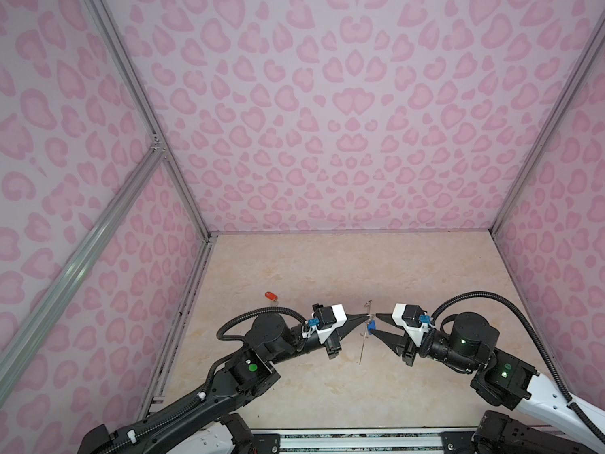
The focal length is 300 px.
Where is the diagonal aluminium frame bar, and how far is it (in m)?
(155, 153), 0.900 m
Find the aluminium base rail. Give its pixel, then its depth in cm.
(408, 450), 76.2 cm
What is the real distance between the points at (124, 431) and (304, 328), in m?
0.290
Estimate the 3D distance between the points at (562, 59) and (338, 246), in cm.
84.7
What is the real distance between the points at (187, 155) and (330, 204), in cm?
51.3
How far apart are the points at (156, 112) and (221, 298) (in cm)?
60.3
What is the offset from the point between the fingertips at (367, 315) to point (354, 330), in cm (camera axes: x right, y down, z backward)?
-2.5, 3.3, -1.1
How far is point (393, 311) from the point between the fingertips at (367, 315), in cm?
7.7
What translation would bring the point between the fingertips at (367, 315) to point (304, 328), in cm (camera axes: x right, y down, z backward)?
-11.7, 0.2, 10.3
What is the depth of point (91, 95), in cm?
70.3
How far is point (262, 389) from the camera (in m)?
0.547
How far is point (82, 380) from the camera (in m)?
0.683
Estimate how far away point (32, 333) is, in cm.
52.9
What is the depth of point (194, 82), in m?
0.835
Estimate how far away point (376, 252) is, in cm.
116.9
